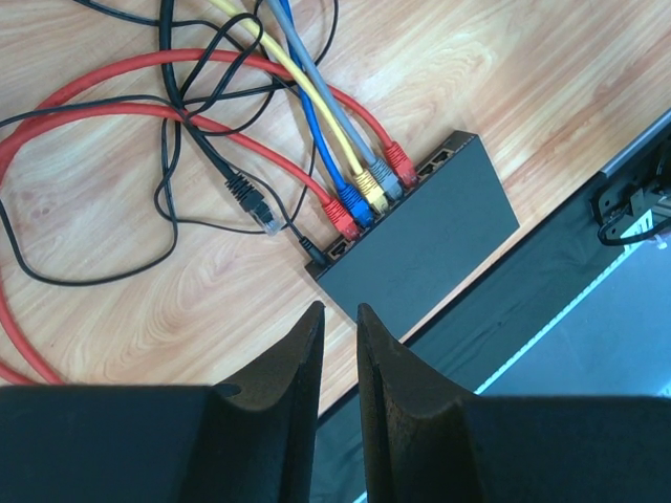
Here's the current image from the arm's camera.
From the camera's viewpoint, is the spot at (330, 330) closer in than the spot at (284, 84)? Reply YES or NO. NO
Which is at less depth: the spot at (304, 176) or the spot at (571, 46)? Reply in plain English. The spot at (304, 176), I think.
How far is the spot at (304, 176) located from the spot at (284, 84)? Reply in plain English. Around 57 mm, point to point.
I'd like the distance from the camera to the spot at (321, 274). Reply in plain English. Depth: 291 mm.
